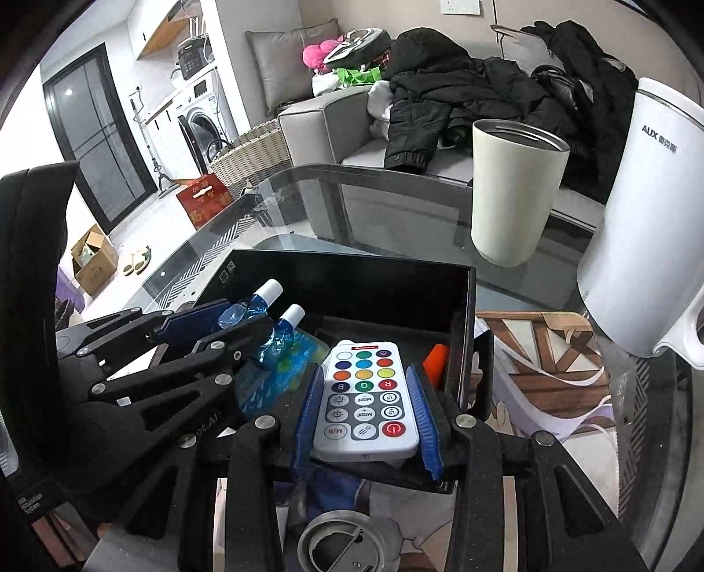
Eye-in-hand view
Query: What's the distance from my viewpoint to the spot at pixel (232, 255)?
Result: Around 18.7 cm.
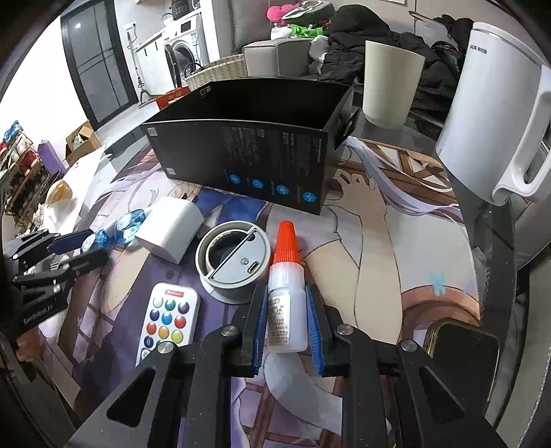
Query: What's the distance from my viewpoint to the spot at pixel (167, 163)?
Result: Around 18.2 cm.
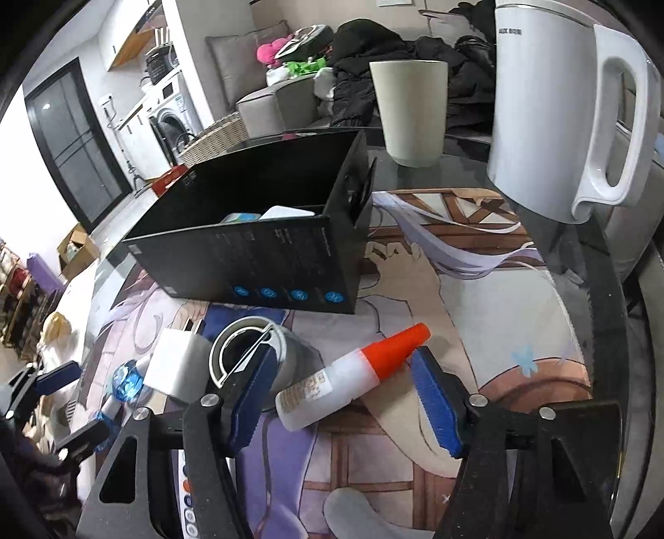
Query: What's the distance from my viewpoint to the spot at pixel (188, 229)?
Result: Around 11.6 cm.
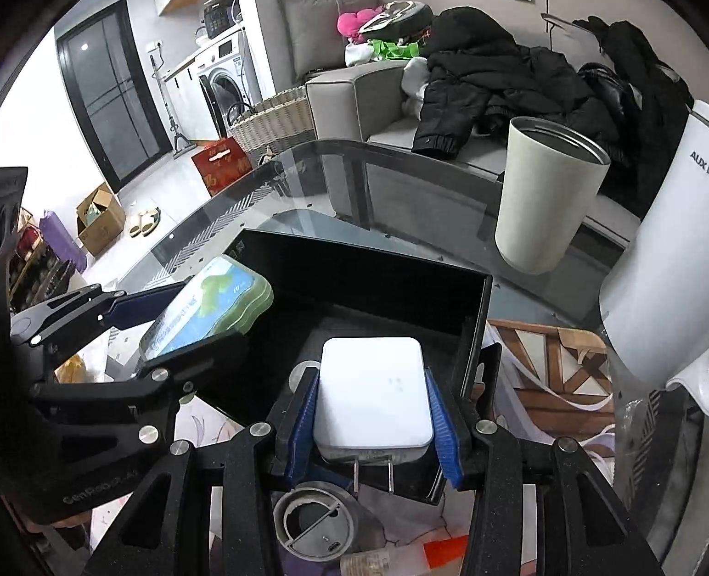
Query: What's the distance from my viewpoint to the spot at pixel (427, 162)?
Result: Around 38.0 cm.
